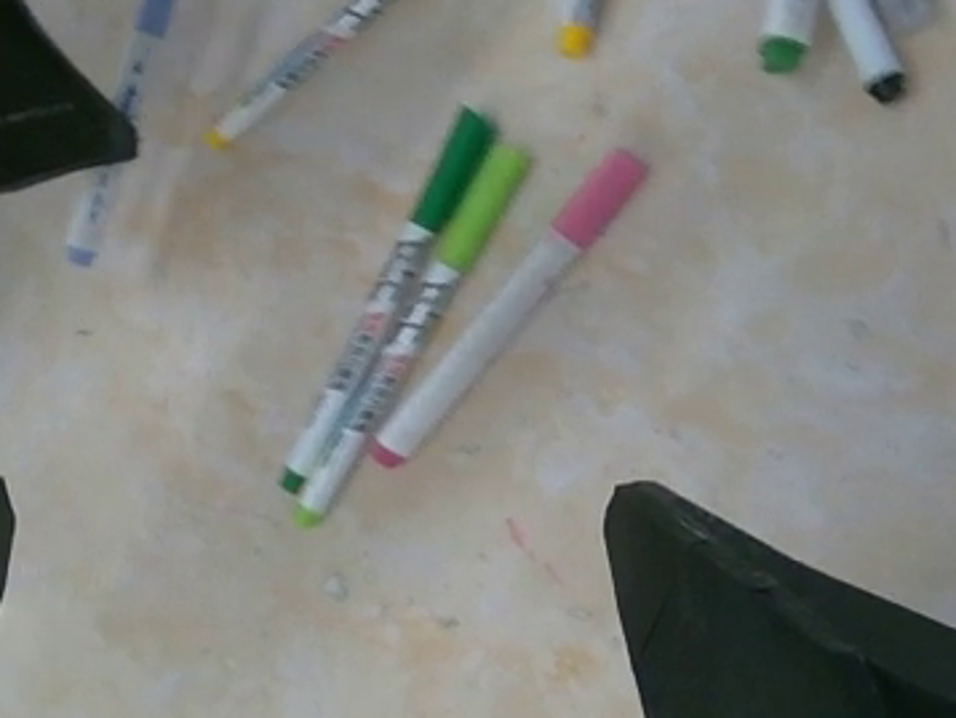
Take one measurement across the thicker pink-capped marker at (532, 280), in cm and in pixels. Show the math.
True size: about 12.1 cm
Edges: (381, 462), (634, 159)
Apparent size = sqrt((634 - 381)^2 + (462 - 159)^2) = 395 px
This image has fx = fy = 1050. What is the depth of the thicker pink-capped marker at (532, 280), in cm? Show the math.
Depth = focal length * true size / apparent size = 1050 * 12.1 / 395 = 32.2 cm
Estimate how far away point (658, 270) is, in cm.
30.5
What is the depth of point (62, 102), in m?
0.37
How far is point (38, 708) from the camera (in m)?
0.42
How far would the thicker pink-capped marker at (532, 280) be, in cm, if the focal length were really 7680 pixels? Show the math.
Depth = focal length * true size / apparent size = 7680 * 12.1 / 395 = 235.3 cm
